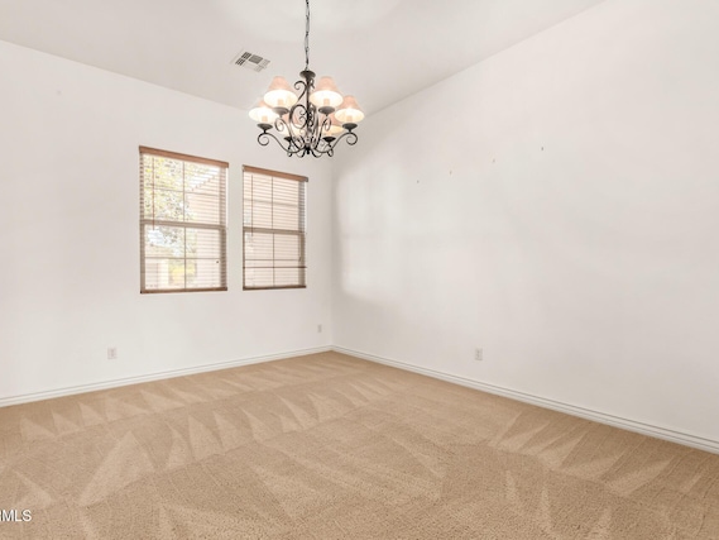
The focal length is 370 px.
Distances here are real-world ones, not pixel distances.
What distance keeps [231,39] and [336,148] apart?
7.73ft

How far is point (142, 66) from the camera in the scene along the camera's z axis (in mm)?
3588

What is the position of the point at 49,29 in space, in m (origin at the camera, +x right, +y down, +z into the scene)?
(-2.63, -2.04, 3.00)

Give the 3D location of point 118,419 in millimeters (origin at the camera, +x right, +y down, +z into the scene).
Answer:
(-1942, 1196, 2860)

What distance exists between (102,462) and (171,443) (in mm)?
395

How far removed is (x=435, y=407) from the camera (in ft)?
10.6

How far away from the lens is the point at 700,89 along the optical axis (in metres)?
2.51

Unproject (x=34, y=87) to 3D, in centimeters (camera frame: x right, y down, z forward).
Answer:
(-300, -168, 326)

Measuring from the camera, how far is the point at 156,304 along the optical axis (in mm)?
3922

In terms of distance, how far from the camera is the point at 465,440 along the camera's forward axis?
8.53 feet

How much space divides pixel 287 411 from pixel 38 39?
3.93 m

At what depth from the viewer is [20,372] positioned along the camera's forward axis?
3.18 metres

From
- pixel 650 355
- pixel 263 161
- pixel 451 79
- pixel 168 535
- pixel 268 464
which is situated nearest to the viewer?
pixel 168 535

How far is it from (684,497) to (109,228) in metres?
4.84

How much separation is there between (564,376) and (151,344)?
13.3 ft

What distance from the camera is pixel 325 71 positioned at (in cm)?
377

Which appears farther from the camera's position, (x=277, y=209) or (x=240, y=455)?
(x=277, y=209)

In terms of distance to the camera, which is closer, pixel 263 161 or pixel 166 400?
pixel 166 400

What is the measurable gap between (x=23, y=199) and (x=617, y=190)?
5014 millimetres

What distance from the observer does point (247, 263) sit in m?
4.66

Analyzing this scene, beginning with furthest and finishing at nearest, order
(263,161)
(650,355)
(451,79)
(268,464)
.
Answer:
(263,161), (451,79), (650,355), (268,464)

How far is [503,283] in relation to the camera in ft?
11.6

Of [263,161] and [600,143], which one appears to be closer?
[600,143]
